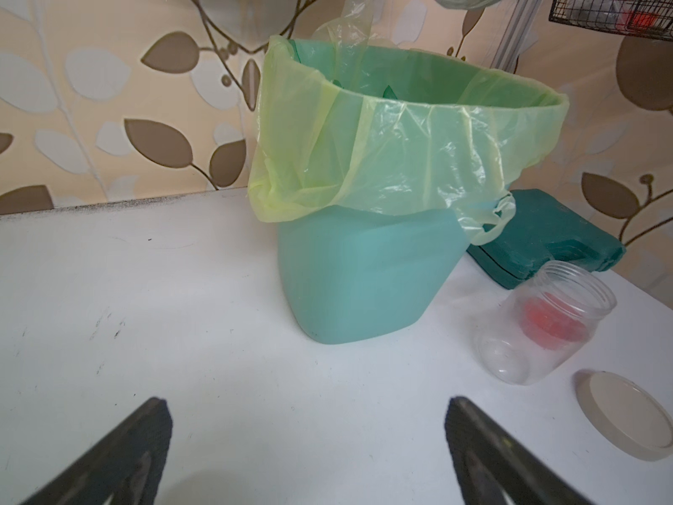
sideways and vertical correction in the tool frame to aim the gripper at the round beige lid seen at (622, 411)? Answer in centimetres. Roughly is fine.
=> Go 34 cm to the right and 19 cm down.
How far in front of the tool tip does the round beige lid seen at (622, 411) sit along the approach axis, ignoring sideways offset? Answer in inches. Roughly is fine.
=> 5 in or so.
